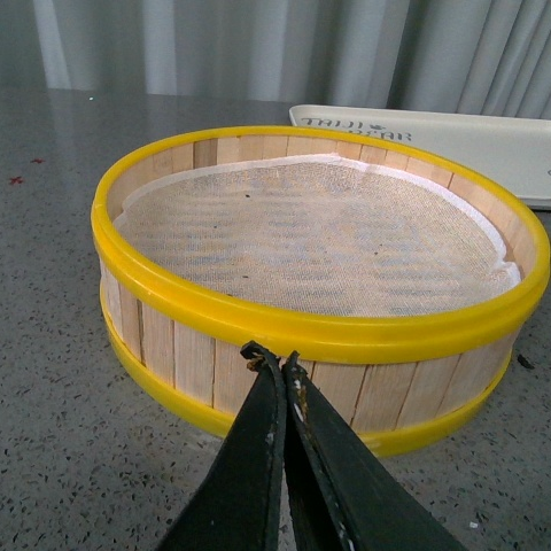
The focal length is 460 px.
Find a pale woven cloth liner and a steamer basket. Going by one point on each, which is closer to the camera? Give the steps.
Pale woven cloth liner: at (319, 234), depth ≈ 27.3 cm
Steamer basket: at (409, 378), depth ≈ 15.8 cm
Compare the depths: 15.8 < 27.3
Answer: steamer basket
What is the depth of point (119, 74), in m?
0.686
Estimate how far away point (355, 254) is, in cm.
25.7
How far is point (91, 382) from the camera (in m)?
0.206
